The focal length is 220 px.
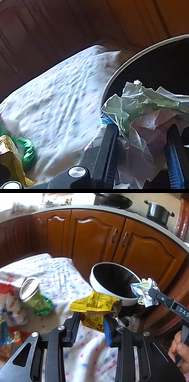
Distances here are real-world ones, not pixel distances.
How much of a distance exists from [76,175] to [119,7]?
109.3cm

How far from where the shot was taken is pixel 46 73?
0.742 meters

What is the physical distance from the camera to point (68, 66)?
68.4cm

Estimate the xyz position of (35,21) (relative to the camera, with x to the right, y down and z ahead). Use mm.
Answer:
(-458, -527, 1557)

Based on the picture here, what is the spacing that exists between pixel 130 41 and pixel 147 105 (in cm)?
119.0

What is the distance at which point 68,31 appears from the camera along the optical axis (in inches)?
65.46

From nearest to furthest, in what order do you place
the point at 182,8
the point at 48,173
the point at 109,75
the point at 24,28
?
1. the point at 48,173
2. the point at 109,75
3. the point at 182,8
4. the point at 24,28

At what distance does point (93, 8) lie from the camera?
1.411 meters

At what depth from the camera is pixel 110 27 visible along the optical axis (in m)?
1.376

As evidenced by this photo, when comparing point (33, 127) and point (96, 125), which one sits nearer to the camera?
point (96, 125)

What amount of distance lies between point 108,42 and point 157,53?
1.342 m

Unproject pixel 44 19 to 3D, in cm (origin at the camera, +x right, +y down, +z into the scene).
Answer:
(-39.2, -55.1, 157.2)

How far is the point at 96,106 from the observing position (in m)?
0.328

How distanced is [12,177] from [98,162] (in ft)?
0.412

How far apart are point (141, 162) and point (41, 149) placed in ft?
0.830

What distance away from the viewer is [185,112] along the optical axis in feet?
0.370

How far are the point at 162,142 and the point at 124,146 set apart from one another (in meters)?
0.020

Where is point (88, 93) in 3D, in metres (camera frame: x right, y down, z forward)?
(-0.010, -0.001, 0.372)

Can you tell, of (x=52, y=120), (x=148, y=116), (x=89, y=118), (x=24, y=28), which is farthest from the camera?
(x=24, y=28)

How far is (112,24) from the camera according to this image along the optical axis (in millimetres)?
1302

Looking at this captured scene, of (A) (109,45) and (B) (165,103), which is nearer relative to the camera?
(B) (165,103)

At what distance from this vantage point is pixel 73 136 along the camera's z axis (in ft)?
1.009

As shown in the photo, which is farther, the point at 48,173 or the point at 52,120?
the point at 52,120
